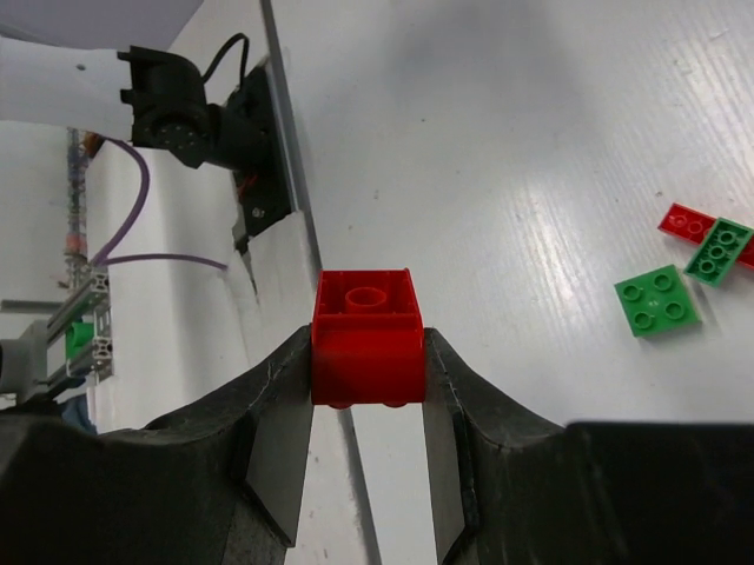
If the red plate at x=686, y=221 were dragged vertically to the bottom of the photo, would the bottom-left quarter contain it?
No

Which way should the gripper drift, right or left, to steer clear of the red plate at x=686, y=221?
Left

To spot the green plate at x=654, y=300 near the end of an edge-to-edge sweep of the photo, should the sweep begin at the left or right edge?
Left

